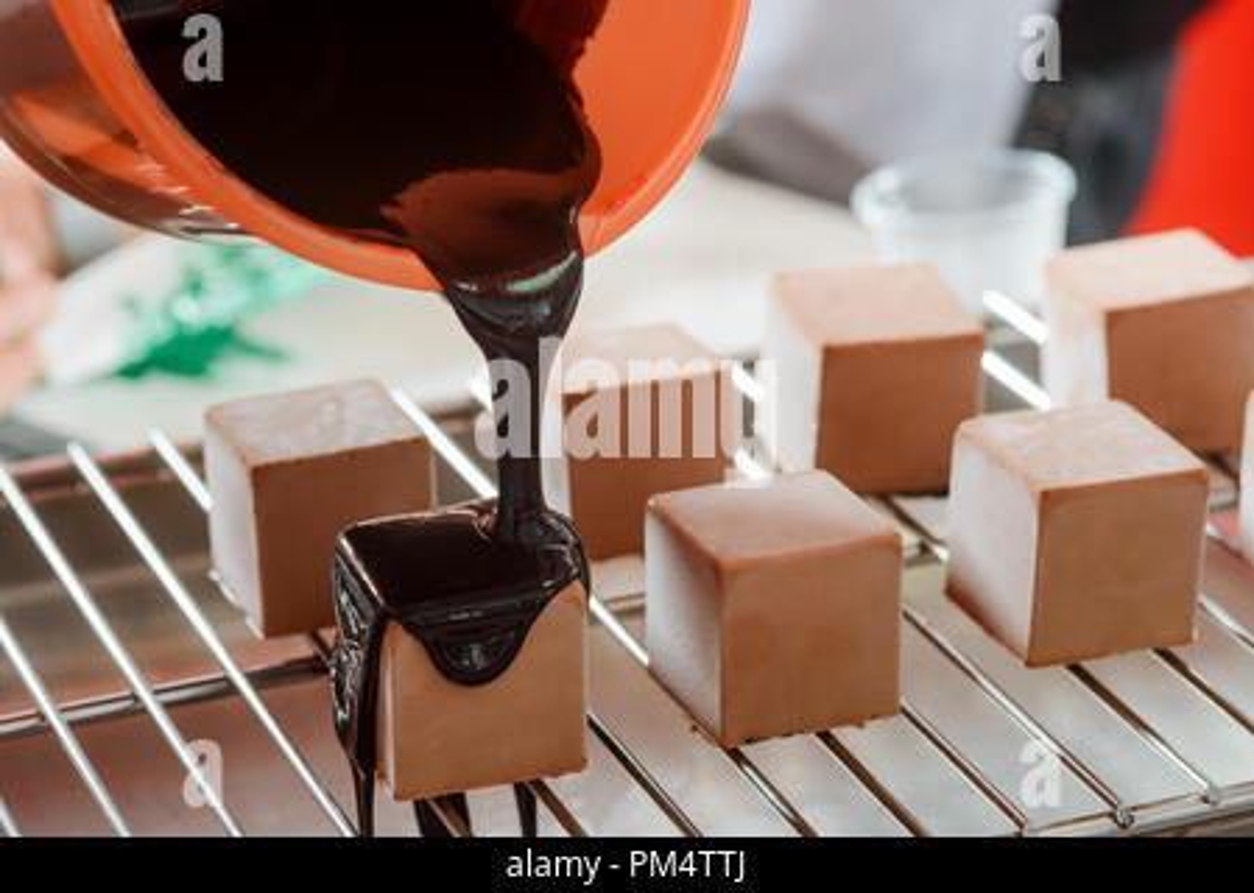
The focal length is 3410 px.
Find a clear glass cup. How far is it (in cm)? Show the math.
Pixel: (973, 219)
Opposite edges: (853, 205), (1065, 227)
Span in pixels = √((1065 − 853)² + (227 − 205)²) = 213 px
True span ≈ 6.8 cm
Depth = focal length × true span ÷ span in pixels = 3410 × 6.8 ÷ 213 = 108.9 cm
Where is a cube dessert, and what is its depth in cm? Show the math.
Pixel: (459, 651)
Opposite edges: (439, 512), (478, 785)
Span in pixels = √((478 − 439)² + (785 − 512)²) = 276 px
True span ≈ 5.9 cm
Depth = focal length × true span ÷ span in pixels = 3410 × 5.9 ÷ 276 = 72.9 cm
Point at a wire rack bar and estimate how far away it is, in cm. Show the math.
Pixel: (205, 634)
Opposite edges: (71, 445), (350, 835)
Span in pixels = √((350 − 71)² + (835 − 445)²) = 480 px
True span ≈ 11.4 cm
Depth = focal length × true span ÷ span in pixels = 3410 × 11.4 ÷ 480 = 81.0 cm
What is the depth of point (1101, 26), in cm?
120.7
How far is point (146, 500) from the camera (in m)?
0.834
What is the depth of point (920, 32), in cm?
123.2
